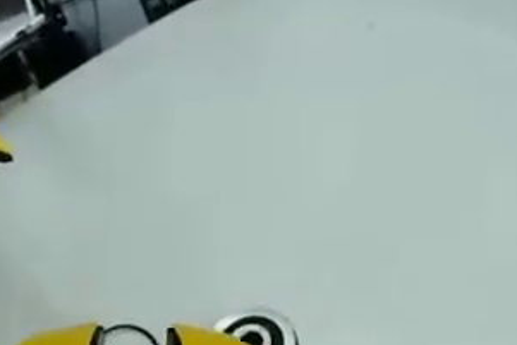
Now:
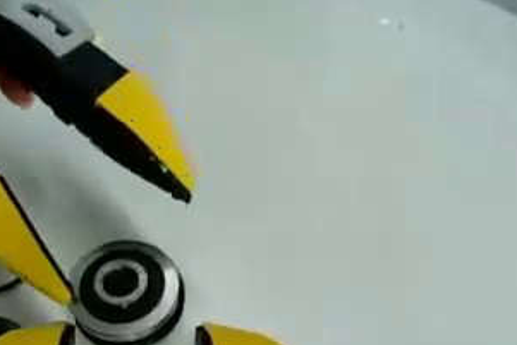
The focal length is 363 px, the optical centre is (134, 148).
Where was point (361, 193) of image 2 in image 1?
[388, 199]
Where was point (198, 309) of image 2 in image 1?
[299, 339]
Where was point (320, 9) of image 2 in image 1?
[291, 37]
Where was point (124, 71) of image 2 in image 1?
moved
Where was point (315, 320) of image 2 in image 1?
[388, 311]
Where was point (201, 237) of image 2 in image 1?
[279, 283]
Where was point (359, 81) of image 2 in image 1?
[351, 98]
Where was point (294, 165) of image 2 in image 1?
[327, 197]
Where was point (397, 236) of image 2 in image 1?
[427, 222]
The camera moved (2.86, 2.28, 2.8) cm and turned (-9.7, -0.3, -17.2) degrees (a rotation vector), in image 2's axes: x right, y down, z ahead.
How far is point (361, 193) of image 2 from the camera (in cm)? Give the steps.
Match in image 1: (388, 199)
Lens distortion: too large to triangulate
Depth by eye: about 16.6 cm
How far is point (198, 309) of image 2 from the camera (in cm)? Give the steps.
Match in image 1: (299, 339)
Lens distortion: too large to triangulate
Depth by eye: about 13.3 cm
